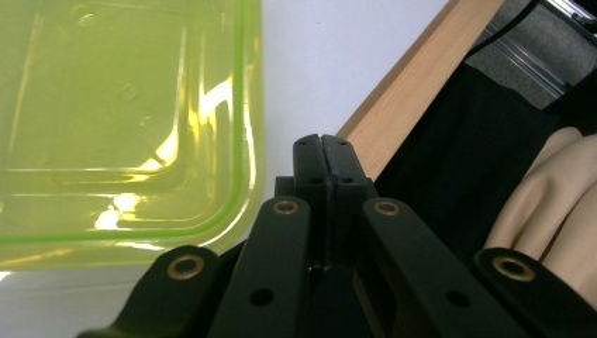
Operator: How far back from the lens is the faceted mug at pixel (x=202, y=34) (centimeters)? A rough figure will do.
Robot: I can't spot any faceted mug.
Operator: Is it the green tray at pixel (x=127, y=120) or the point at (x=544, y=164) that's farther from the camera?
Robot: The point at (x=544, y=164).
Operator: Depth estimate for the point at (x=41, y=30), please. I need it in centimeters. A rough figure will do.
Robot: 14cm.
